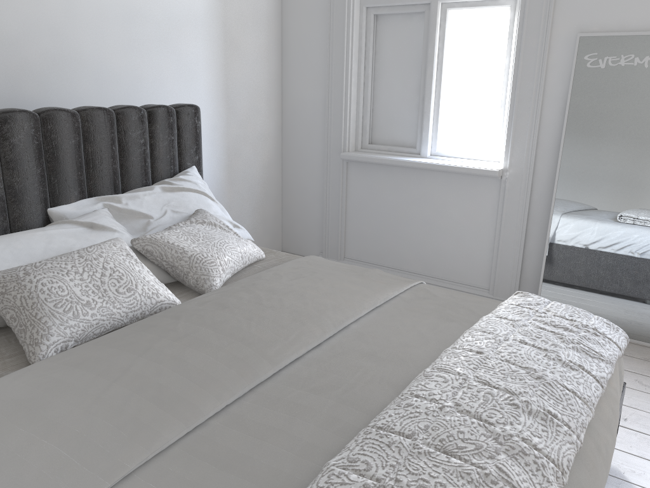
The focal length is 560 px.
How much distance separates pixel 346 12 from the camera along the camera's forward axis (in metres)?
3.62

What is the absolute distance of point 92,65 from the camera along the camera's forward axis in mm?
2832

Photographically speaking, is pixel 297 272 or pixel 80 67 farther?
pixel 80 67

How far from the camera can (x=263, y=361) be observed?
148cm

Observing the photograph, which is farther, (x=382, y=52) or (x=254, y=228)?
(x=254, y=228)

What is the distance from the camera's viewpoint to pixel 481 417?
1207 millimetres

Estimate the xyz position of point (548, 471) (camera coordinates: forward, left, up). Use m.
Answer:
(1.10, -0.44, -0.45)

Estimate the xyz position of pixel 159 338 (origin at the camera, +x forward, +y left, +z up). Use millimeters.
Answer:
(1545, 454, -264)

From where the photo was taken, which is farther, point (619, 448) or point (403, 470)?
point (619, 448)

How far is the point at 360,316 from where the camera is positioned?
185 cm

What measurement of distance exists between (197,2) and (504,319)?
2623 millimetres

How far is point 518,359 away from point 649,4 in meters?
2.19

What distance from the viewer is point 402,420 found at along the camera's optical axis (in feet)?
3.93

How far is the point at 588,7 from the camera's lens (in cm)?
286

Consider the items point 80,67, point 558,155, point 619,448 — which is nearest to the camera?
point 619,448

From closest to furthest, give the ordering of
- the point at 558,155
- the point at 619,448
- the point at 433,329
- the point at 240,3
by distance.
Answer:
the point at 433,329 < the point at 619,448 < the point at 558,155 < the point at 240,3

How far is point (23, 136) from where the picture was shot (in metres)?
2.11

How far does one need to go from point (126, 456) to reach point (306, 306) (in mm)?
766

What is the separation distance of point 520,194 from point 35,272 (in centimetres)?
256

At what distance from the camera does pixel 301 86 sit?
396 cm

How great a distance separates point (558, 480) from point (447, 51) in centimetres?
287

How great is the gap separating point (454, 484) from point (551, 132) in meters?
2.53

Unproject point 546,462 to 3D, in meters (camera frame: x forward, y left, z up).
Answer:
(1.12, -0.44, -0.44)
